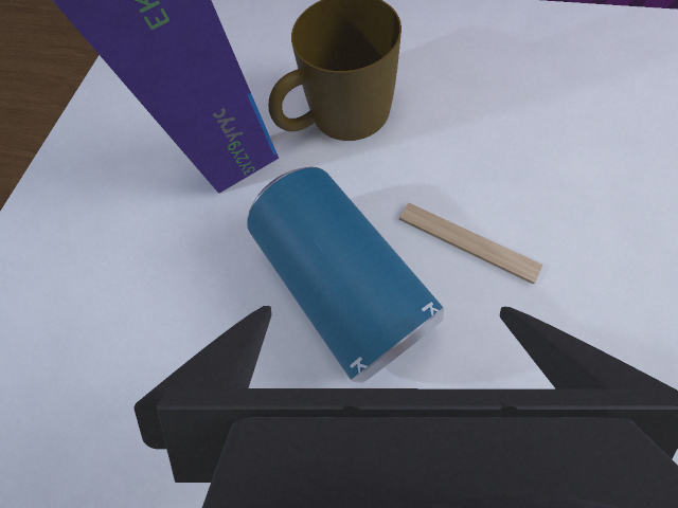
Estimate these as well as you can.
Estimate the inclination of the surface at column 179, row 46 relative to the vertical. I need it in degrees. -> 0
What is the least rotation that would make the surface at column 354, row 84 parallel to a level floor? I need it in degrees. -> 90
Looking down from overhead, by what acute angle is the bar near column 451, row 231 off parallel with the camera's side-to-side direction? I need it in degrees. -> 31
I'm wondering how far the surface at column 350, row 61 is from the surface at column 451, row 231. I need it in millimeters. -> 173
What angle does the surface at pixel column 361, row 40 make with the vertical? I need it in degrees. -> 2
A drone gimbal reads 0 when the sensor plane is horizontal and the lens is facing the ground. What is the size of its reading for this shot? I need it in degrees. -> 20
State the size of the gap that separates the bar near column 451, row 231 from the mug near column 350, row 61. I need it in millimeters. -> 71
